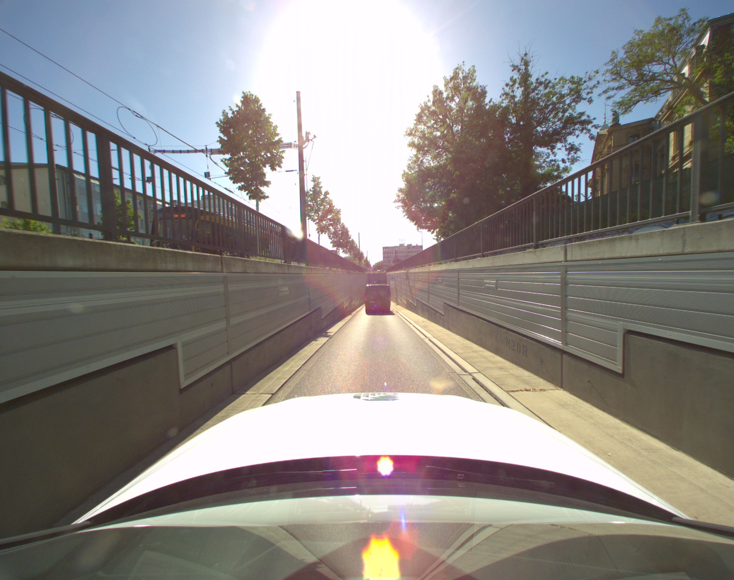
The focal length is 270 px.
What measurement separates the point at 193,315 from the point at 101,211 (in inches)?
51.9

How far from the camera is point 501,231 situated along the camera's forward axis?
623cm

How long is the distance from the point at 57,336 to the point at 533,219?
6.12 metres

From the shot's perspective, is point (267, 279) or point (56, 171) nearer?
point (56, 171)

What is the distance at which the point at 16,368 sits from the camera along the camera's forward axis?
5.43ft

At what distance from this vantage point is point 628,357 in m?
2.93

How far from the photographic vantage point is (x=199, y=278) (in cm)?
344

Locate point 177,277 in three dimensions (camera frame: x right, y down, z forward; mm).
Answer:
(-2148, -121, 3037)

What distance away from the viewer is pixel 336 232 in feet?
91.7

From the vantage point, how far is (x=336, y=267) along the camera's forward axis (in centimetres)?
1702

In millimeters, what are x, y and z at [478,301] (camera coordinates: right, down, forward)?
(2804, 329, 7216)

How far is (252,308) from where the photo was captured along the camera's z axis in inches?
189

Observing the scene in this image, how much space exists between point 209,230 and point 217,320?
53.0 inches

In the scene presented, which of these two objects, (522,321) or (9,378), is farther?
(522,321)

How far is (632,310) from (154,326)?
4.86 metres

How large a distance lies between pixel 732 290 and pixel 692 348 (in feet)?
1.90

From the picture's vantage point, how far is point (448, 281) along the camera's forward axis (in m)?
10.0

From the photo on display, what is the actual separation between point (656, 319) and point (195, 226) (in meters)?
5.33

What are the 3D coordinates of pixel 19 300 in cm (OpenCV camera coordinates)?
(-216, 7, 168)

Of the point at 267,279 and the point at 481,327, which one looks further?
the point at 481,327

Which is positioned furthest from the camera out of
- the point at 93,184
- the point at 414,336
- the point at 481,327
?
the point at 414,336

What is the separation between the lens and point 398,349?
7288mm

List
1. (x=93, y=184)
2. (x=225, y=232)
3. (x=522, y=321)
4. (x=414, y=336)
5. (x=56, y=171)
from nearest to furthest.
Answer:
1. (x=56, y=171)
2. (x=93, y=184)
3. (x=225, y=232)
4. (x=522, y=321)
5. (x=414, y=336)
